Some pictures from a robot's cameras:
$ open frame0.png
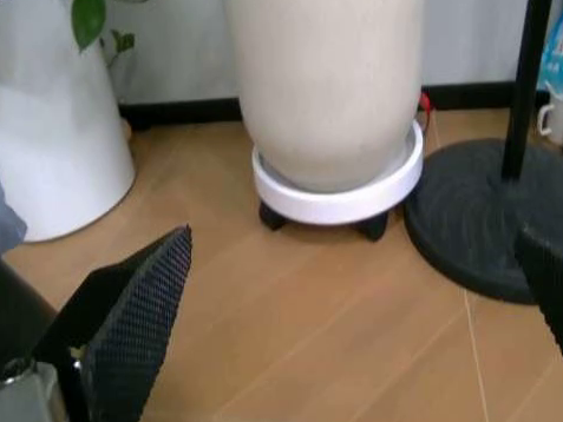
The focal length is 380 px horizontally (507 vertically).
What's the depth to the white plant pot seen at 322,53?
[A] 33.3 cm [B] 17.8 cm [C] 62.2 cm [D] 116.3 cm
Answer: [C] 62.2 cm
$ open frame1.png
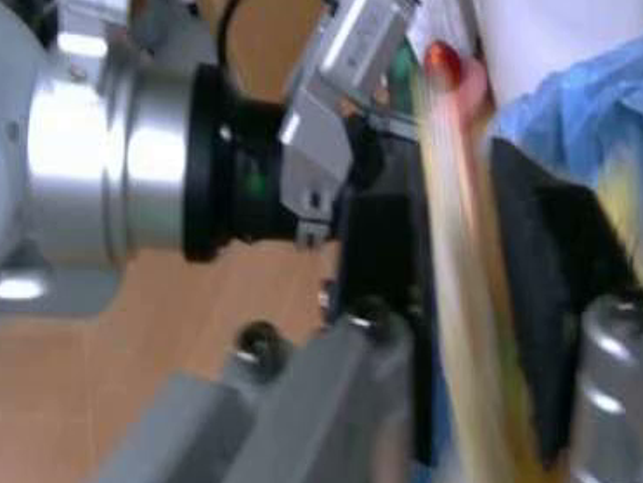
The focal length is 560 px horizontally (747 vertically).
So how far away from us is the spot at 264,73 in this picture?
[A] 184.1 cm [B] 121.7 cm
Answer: [B] 121.7 cm
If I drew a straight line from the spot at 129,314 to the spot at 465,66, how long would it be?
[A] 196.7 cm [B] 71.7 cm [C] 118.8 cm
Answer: [B] 71.7 cm
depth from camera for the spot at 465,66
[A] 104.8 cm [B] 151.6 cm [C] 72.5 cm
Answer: [A] 104.8 cm
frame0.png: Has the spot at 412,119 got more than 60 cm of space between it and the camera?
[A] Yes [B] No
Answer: [A] Yes
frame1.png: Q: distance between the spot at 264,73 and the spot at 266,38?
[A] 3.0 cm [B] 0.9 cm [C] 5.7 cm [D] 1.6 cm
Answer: [C] 5.7 cm
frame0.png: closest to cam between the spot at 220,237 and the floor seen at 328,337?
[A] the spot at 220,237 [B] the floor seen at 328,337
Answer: [B] the floor seen at 328,337
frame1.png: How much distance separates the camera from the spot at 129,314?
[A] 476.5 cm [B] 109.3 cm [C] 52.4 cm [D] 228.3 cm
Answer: [B] 109.3 cm
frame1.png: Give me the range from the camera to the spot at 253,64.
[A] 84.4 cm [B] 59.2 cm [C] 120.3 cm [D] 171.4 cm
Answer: [C] 120.3 cm
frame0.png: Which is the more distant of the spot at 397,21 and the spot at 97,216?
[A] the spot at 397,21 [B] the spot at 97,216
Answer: [B] the spot at 97,216
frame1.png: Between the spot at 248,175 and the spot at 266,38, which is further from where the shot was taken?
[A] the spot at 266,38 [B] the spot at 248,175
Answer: [A] the spot at 266,38
